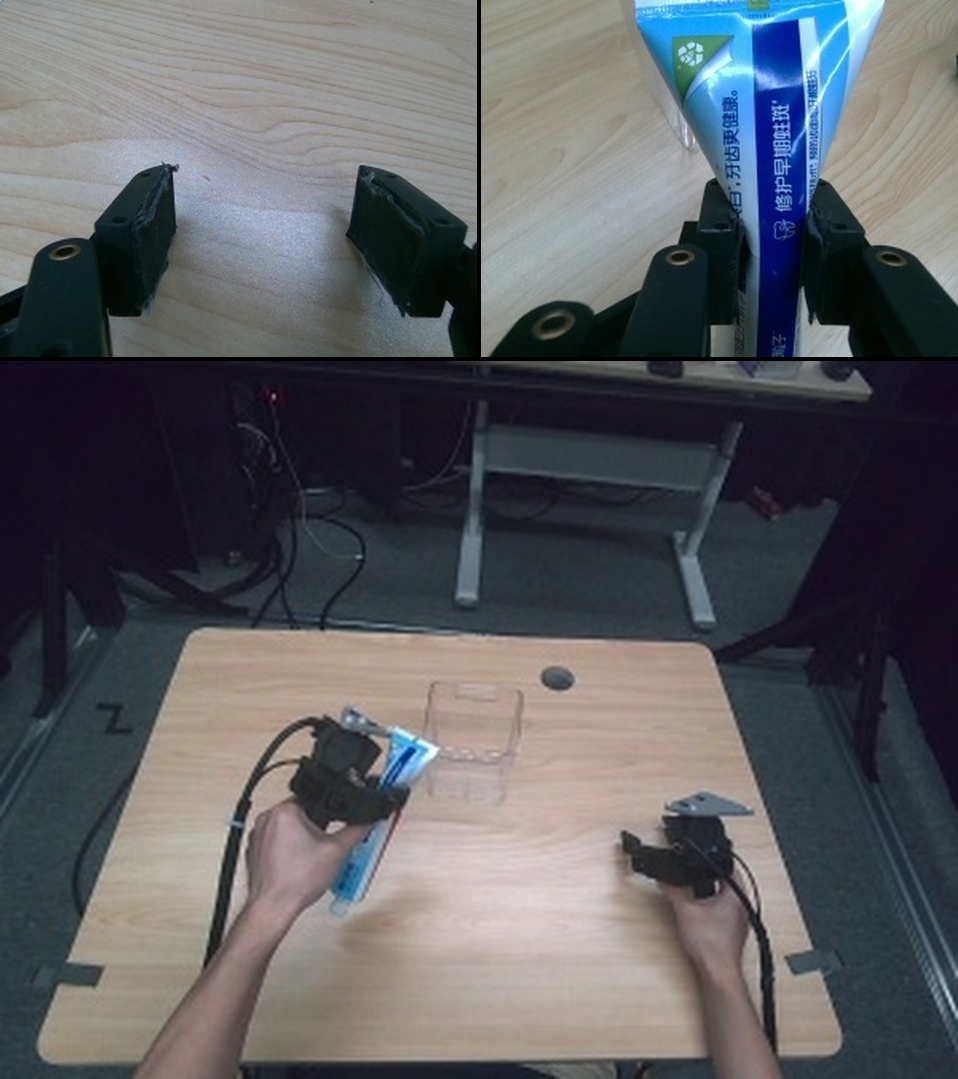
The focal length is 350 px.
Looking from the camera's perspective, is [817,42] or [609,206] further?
[609,206]

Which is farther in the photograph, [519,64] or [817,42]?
[519,64]

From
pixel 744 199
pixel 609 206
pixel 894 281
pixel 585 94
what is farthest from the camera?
pixel 585 94

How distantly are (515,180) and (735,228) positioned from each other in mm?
213

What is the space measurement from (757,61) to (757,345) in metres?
0.07

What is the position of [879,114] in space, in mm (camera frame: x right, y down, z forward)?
(131, -53, 280)

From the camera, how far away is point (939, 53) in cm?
31.1

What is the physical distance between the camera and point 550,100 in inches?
10.37

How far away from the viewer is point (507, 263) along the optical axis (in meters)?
0.22

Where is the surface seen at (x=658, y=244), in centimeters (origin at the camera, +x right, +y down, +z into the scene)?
(-4.0, 4.3, 22.8)

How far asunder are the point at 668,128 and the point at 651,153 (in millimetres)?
24

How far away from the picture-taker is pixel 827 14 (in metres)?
0.08

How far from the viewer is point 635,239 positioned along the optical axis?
228mm

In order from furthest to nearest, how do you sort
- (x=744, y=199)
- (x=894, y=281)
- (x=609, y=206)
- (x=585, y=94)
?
1. (x=585, y=94)
2. (x=609, y=206)
3. (x=744, y=199)
4. (x=894, y=281)

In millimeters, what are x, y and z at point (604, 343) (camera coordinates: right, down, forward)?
(-21, 31, 64)

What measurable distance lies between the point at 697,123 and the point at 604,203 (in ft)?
0.56

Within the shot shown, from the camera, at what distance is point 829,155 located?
26.3 cm

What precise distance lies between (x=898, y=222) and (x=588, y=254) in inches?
8.47

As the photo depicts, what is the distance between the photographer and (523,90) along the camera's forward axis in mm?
265

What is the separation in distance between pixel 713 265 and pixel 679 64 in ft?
0.15

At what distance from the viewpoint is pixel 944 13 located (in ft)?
1.09

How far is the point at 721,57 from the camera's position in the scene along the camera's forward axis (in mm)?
77

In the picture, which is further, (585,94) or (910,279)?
(585,94)
